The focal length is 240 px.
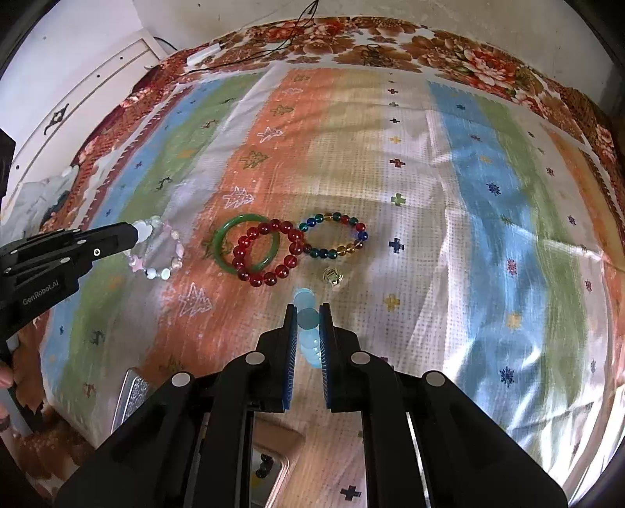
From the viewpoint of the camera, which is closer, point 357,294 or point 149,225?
point 149,225

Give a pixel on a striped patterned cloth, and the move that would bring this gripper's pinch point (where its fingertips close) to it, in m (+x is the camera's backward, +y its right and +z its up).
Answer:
(449,195), offset (-0.109, 0.157, 0.106)

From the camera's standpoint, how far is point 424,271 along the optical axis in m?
0.206

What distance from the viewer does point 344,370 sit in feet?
0.245

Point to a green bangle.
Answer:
[227,238]

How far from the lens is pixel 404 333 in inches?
7.29

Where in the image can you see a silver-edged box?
[131, 395]

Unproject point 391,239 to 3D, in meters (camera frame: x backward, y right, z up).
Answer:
(-0.225, 0.077, 0.016)

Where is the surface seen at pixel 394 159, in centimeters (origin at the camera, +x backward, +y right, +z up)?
(-27.2, 10.4, 12.1)

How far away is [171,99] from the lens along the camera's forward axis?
19.21 inches

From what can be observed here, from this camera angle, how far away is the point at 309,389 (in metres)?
0.177

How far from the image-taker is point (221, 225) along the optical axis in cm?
26.4

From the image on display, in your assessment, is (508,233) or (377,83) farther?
(377,83)

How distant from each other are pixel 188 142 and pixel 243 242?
0.266 metres

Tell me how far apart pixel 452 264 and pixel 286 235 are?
0.169 metres

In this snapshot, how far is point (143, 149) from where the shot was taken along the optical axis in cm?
38.1

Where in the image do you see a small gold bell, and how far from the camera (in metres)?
[331,276], 0.220 metres

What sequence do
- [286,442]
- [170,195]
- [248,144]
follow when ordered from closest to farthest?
1. [286,442]
2. [170,195]
3. [248,144]

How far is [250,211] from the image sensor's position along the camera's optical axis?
268mm

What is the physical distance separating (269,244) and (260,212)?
4.6 centimetres

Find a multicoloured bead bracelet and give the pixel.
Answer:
(336,235)

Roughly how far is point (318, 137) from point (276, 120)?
0.308 ft

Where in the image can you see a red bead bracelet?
(270, 252)
